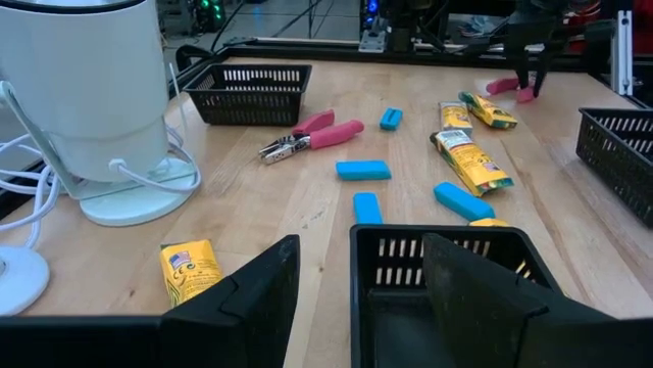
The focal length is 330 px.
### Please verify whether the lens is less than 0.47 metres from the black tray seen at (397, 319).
Yes

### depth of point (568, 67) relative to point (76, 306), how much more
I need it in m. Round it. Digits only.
0.43

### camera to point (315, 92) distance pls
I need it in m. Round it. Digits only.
0.57

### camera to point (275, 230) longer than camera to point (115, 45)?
Yes

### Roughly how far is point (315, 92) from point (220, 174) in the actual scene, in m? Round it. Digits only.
0.27

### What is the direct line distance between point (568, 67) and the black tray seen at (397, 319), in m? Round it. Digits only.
0.71

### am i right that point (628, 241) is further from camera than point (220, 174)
No

